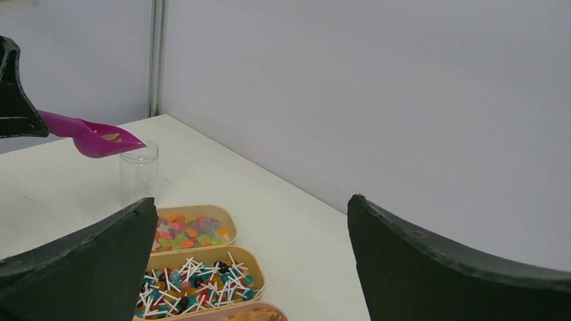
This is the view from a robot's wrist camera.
(1) Does a 2 centimetres opening suffice to grasp the magenta scoop at (102, 140) across its width? True or false?
Solution: False.
(2) The magenta scoop at (102, 140) length? [centimeters] A rough figure will do. Write numbers in words.
Solution: Twelve centimetres.
(3) How far from the camera would you say the magenta scoop at (102, 140) is? [centimeters] A rough figure will do. Write numbers in words.
Solution: Forty-four centimetres.
